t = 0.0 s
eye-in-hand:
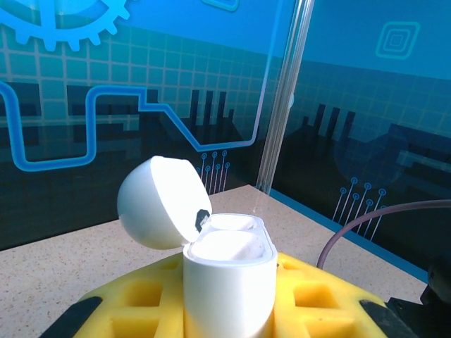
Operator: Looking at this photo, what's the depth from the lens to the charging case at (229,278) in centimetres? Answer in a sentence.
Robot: It's roughly 5.2 centimeters from the lens.
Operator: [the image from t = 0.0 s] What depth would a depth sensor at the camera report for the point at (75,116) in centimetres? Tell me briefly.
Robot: 49.2 centimeters from the camera.
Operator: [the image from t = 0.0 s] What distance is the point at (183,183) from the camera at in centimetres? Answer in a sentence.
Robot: I'd estimate 7.9 centimeters.
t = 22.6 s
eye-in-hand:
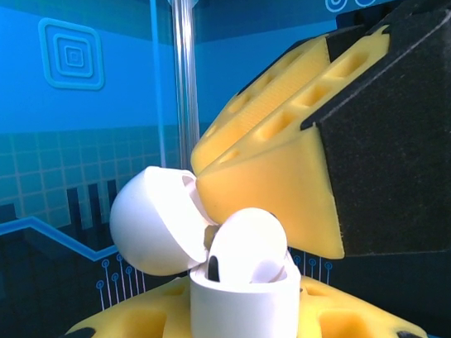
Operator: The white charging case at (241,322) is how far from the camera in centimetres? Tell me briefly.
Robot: Maybe 5.1 centimeters.
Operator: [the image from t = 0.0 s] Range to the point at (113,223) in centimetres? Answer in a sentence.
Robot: It's 60.6 centimeters away.
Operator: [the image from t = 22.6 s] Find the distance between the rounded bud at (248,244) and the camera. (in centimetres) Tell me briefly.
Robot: About 6.1 centimeters.
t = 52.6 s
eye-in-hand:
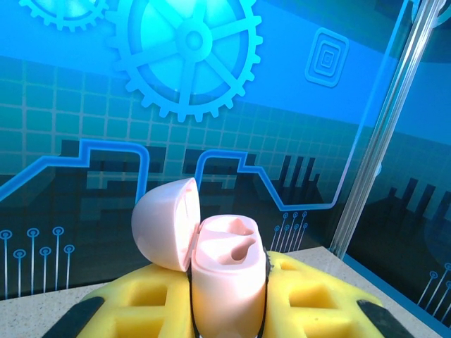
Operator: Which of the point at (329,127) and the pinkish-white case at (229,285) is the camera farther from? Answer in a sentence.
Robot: The point at (329,127) is further away.
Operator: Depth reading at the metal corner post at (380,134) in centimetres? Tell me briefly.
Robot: Estimated at 79.2 centimeters.
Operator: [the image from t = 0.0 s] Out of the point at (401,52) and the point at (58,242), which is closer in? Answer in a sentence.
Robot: The closer one is the point at (58,242).
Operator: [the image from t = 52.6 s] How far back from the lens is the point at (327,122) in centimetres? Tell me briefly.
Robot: Maybe 71.0 centimeters.
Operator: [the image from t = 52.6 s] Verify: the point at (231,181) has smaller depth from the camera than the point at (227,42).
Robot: No
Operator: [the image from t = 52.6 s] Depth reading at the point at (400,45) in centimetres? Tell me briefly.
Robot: Maybe 73.8 centimeters.
